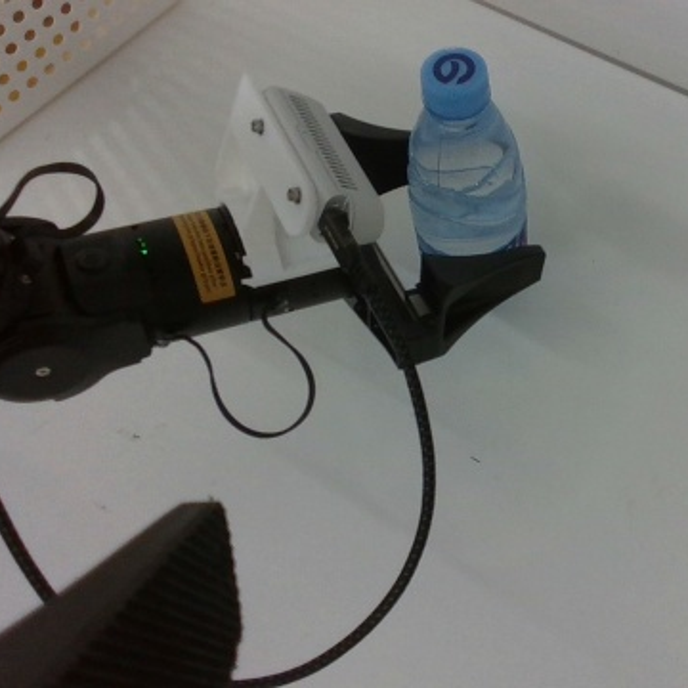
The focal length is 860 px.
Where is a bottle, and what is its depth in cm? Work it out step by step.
Pixel: (469, 182)
Edges: (409, 156), (517, 147)
Apparent span = sqrt((517 - 409)^2 + (156 - 147)^2) = 108 px
Real span ≈ 5.7 cm
Depth = focal length * real span / apparent span = 860 * 5.7 / 108 = 45.4 cm
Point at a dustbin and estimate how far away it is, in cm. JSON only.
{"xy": [4, 56], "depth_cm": 58.8}
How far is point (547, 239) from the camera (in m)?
0.55
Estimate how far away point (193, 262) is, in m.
0.36
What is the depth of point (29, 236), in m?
0.34
